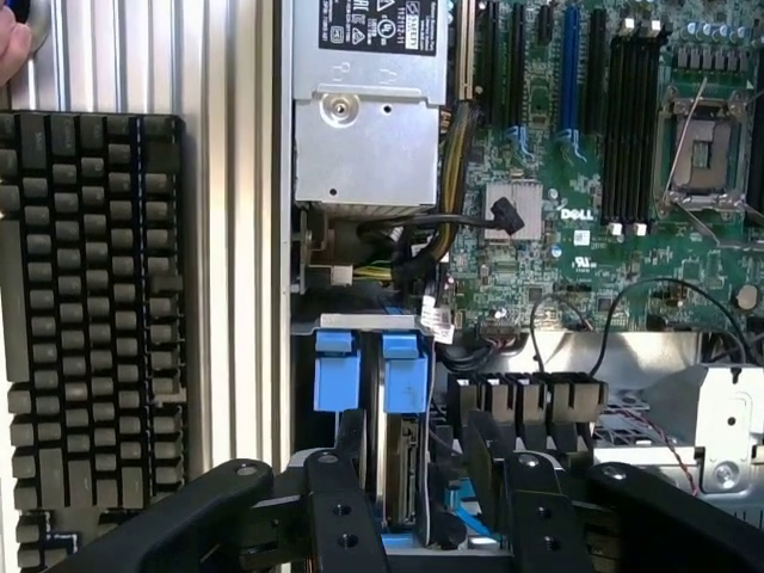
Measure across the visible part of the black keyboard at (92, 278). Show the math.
Real size ≈ 30.5 cm
Edges: (90, 113), (96, 530)
Size in the image = √((96 - 90)² + (530 - 113)²) = 417 px
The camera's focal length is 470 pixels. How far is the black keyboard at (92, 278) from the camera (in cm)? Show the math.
Distance from the camera = focal length · real size / size in the image = 470 · 30.5 / 417 = 34.4 cm
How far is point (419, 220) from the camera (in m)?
0.27
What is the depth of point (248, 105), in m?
0.36
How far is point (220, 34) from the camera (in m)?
0.35
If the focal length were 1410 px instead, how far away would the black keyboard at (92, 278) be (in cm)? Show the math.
Distance from the camera = focal length · real size / size in the image = 1410 · 30.5 / 417 = 103.1 cm
